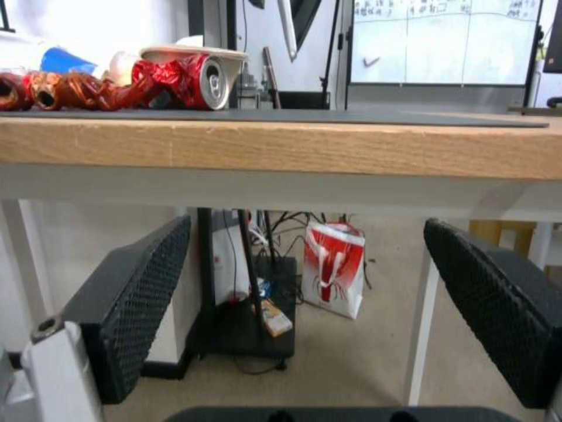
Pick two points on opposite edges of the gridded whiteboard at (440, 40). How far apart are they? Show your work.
Actual span: about 142.0 cm
Edges: (353, 40), (532, 42)
Apparent span = sqrt((532 - 353)^2 + (42 - 40)^2) = 179 px
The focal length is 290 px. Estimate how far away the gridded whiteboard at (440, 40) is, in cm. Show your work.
Distance from the camera = focal length * actual span / apparent span = 290 * 142.0 / 179 = 230.1 cm
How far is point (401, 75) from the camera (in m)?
2.410
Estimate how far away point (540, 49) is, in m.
2.280
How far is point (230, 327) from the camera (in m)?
1.172
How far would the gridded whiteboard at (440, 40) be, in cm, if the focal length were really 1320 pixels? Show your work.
Distance from the camera = focal length * actual span / apparent span = 1320 * 142.0 / 179 = 1047.2 cm
